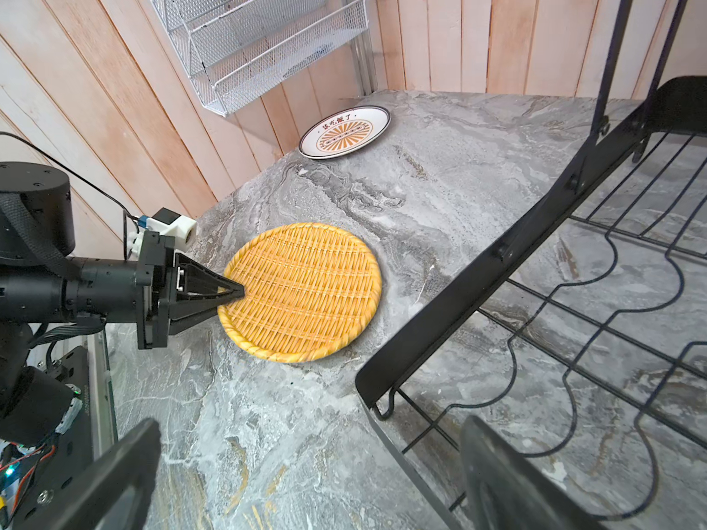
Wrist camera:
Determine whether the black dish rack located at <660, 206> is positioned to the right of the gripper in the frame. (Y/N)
Y
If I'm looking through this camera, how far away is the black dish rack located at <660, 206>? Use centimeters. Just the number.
27.8
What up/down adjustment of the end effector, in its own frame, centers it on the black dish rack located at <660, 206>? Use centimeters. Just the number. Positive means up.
0.3
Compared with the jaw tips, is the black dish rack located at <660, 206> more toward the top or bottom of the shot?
top
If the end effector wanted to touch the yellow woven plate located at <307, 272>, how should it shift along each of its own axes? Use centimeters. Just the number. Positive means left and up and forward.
(-0.2, -9.4, 26.4)
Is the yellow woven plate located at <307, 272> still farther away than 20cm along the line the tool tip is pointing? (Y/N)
Y
